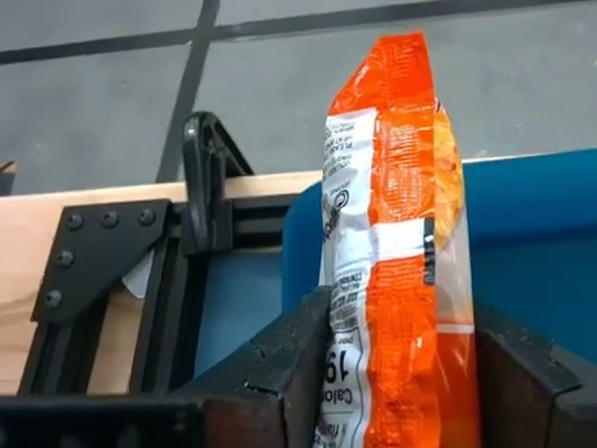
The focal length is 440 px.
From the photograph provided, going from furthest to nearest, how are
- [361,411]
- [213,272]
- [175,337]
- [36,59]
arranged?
1. [36,59]
2. [213,272]
3. [175,337]
4. [361,411]

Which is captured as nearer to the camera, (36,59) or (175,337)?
(175,337)

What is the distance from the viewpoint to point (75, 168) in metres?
1.448

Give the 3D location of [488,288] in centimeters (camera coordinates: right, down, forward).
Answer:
(8.2, 2.8, 18.0)

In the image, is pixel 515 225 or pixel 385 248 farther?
pixel 515 225

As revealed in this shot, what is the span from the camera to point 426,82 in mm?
92

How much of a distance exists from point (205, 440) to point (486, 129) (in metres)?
1.243

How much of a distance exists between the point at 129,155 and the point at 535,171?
1.417 metres

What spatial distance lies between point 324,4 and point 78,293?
1.486 metres

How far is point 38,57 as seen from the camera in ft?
5.692

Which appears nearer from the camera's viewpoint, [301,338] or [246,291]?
[301,338]

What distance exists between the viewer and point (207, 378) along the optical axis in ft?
0.214

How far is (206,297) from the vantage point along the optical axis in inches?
8.61

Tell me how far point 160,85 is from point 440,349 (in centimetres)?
158.4

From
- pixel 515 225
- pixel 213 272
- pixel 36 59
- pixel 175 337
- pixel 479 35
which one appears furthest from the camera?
pixel 36 59

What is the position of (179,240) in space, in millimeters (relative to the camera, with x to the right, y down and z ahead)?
(-56, 8, 217)

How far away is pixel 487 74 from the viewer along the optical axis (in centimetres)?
120.1

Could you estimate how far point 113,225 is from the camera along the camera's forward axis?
22.4 cm

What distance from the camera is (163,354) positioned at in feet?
0.650

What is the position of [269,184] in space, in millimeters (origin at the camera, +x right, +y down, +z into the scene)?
(-14, -21, 234)

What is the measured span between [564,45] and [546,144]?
34.4cm

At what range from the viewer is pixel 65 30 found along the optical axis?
1.764m
